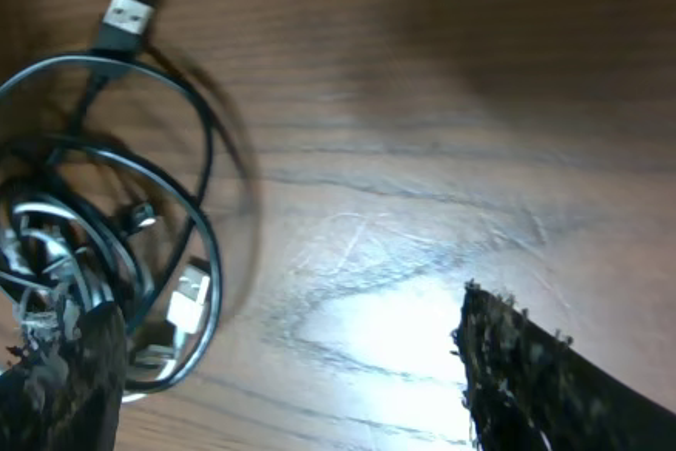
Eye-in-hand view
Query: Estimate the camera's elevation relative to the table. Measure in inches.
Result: 6.2
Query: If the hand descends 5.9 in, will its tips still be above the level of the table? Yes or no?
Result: no
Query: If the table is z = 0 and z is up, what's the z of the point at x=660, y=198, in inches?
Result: 0.0
